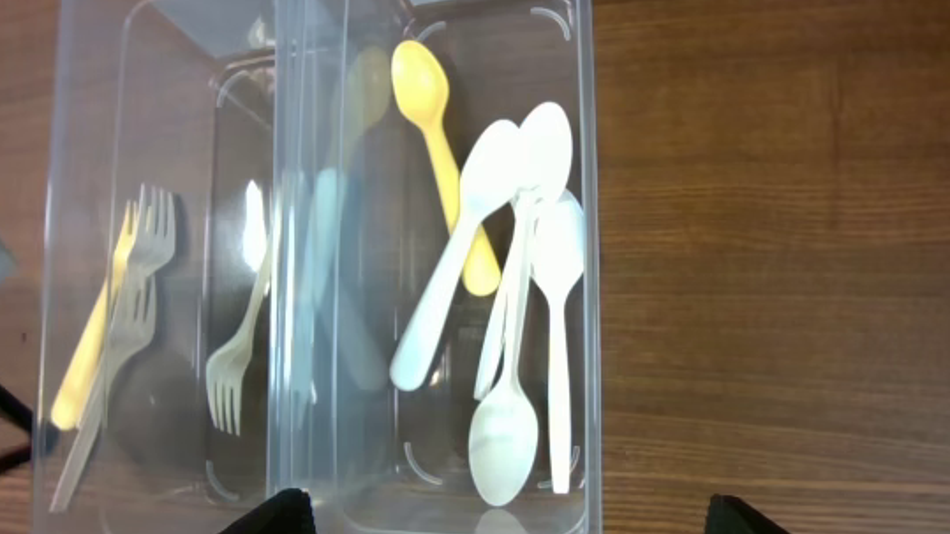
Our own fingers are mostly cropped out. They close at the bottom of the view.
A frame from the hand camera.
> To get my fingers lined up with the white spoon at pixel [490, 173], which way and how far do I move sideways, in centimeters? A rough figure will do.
I'd say 1 centimeter left.
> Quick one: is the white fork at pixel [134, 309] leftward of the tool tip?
yes
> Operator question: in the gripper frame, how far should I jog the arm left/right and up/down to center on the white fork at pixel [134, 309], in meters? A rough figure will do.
It's 0.25 meters left and 0.08 meters down in the gripper's frame.
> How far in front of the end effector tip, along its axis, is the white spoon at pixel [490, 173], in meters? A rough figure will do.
0.24 meters forward.
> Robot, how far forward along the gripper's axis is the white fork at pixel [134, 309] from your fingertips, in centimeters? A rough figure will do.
27 centimeters.
